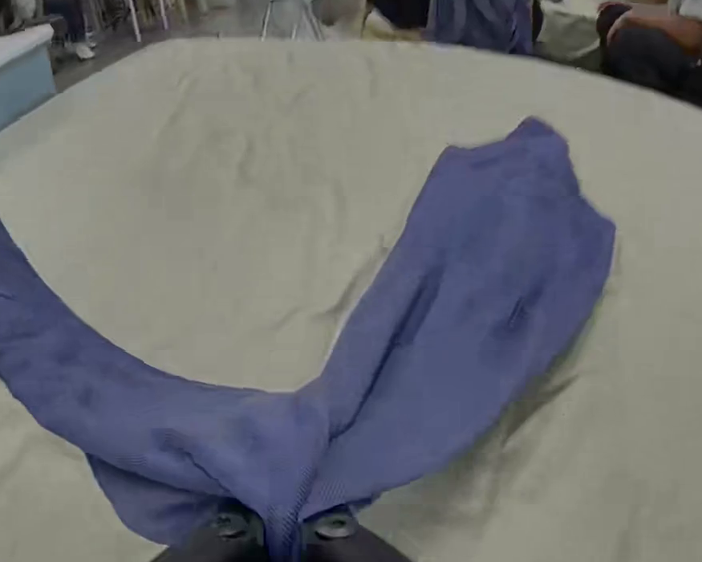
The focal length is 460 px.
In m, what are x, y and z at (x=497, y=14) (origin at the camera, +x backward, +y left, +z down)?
(-1.113, -0.428, -0.746)

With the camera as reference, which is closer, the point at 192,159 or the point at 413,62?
the point at 192,159

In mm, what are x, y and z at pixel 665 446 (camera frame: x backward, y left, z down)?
(-279, -241, 119)

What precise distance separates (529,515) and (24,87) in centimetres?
113.8

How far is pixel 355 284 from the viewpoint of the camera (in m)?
0.402

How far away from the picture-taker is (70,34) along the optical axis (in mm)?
2872

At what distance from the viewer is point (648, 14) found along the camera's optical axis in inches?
39.57

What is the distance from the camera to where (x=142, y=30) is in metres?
3.585

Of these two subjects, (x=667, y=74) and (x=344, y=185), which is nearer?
(x=344, y=185)

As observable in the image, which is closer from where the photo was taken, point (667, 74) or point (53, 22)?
point (667, 74)

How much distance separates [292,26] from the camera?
6.242 ft

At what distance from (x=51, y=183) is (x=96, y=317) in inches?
12.90

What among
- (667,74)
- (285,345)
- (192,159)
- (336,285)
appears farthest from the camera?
(667,74)

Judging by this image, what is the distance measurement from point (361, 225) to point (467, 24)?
982 mm

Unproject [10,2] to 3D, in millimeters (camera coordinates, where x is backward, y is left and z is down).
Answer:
(-2331, 2449, -2154)

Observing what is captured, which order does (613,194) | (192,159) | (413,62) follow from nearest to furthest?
(613,194)
(192,159)
(413,62)

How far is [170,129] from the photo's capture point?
0.656 meters

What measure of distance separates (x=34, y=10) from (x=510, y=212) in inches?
151.19

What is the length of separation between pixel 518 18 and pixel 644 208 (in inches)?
37.45

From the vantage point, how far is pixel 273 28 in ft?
6.350

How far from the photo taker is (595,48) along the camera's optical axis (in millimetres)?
1587

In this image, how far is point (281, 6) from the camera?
6.073ft

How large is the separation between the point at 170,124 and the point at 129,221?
0.878 feet
